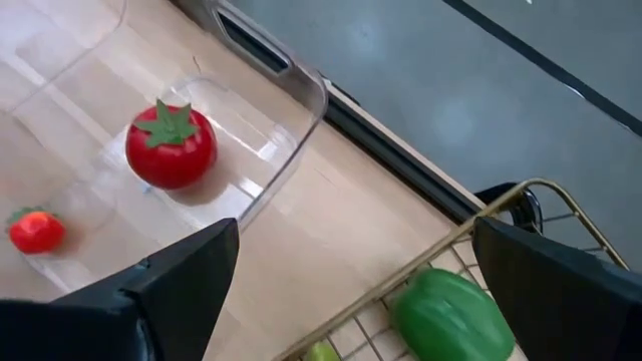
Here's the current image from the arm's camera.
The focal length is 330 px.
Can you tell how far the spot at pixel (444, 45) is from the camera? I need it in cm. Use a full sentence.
The spot at pixel (444, 45) appears at a camera distance of 146.3 cm.
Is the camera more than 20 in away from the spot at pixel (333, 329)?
nope
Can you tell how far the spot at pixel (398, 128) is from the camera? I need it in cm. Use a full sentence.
In this image, the depth of the spot at pixel (398, 128) is roughly 132.9 cm.
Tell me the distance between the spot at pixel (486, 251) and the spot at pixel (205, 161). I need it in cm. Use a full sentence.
The Euclidean distance from the spot at pixel (486, 251) to the spot at pixel (205, 161) measures 21.9 cm.
